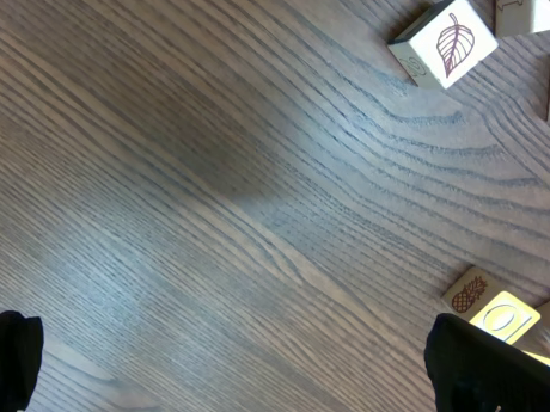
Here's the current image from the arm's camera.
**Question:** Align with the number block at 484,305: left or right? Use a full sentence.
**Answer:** Relative to the end effector, the number block at 484,305 falls on the right.

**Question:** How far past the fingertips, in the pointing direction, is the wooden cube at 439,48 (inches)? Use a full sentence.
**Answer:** Along the tool axis, the wooden cube at 439,48 sits beyond the tool tip by 4.7 in.

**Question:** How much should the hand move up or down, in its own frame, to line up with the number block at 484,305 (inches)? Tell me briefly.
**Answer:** The gripper should go 3.0 in down.

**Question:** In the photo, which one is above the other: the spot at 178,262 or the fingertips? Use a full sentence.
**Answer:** The spot at 178,262 appears above the fingertips in the photo.

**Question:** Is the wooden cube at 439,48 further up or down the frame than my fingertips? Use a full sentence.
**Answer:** The wooden cube at 439,48 is further up in the frame.

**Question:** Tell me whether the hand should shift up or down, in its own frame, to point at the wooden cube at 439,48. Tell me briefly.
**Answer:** The gripper should go up.

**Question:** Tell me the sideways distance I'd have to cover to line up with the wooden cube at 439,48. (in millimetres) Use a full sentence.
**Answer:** For the fingers to line up with the wooden cube at 439,48, the hand should shift 102 mm right.

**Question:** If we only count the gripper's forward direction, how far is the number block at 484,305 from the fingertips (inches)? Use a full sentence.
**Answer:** Along the gripper's pointing direction, the number block at 484,305 lies ahead of the fingertips by 3.9 in.

